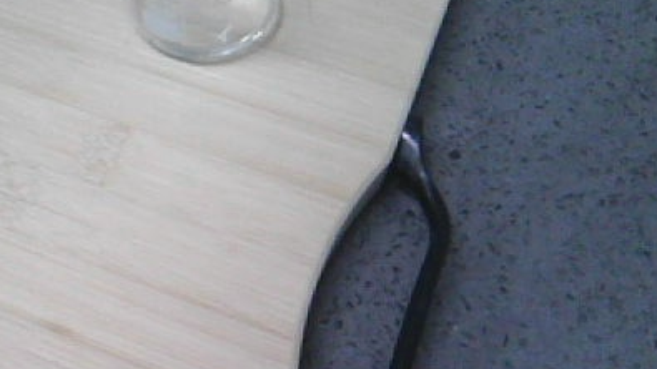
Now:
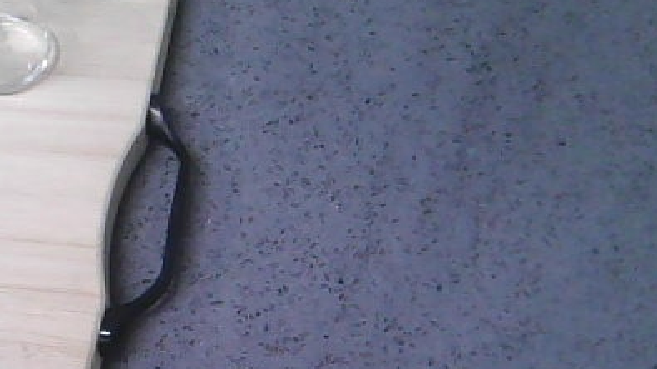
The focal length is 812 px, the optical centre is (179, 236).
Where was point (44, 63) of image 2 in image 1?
[259, 30]
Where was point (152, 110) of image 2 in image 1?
[406, 138]
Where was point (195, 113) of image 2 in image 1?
[455, 153]
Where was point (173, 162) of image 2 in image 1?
[415, 221]
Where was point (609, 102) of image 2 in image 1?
out of view
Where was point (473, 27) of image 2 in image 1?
out of view
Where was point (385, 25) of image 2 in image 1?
out of view
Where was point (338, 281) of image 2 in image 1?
out of view
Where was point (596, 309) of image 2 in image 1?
out of view
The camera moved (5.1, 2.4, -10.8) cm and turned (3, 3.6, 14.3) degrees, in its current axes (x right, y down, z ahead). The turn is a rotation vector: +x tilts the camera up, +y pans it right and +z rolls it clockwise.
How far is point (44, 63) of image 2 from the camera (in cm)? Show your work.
In image 1: (259, 30)
Lens distortion: small
Without the rotation = (259, 30) rotated by (-3, -3.6, -14.3) degrees = (160, 68)
Parallax in x = 160 - 44 = 116 px
Pixels from centre = 160 - 179 = -19 px
Depth = (focal length · move right - pixels from centre · move ahead) / parallax = (812 · 5.1 - (-19) · (-10.8)) / 116 = (4141.2 - 205.2) / 116 = 3936 / 116 = 33.9 cm
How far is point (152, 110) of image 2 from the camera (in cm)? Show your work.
In image 1: (406, 138)
Lens distortion: small
Without the rotation = (406, 138) rotated by (-3, -3.6, -14.3) degrees = (326, 136)
Parallax in x = 326 - 152 = 174 px
Pixels from centre = 326 - 179 = 147 px
Depth = (focal length · move right - pixels from centre · move ahead) / parallax = (812 · 5.1 - 147 · (-10.8)) / 174 = (4141.2 - (-1587.6)) / 174 = 5728.8 / 174 = 32.9 cm
